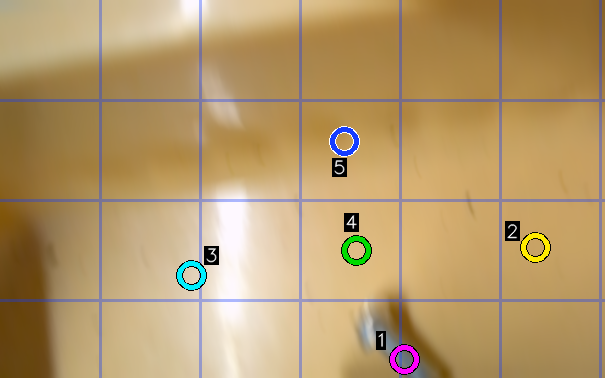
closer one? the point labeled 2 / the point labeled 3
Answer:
the point labeled 2
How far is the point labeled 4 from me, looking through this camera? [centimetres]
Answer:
about 9.7 centimetres
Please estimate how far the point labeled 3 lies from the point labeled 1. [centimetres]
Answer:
about 5.2 centimetres
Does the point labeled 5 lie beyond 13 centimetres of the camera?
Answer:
no
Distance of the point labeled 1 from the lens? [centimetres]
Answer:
about 9.3 centimetres
